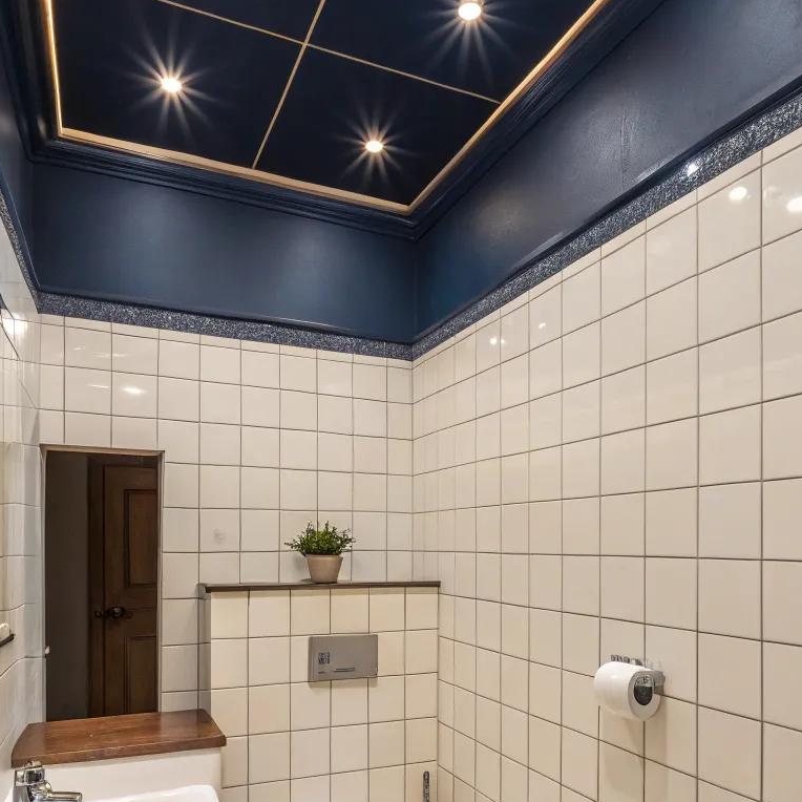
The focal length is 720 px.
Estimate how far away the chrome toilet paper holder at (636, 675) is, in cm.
163.2
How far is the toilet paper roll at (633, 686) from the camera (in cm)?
158.2
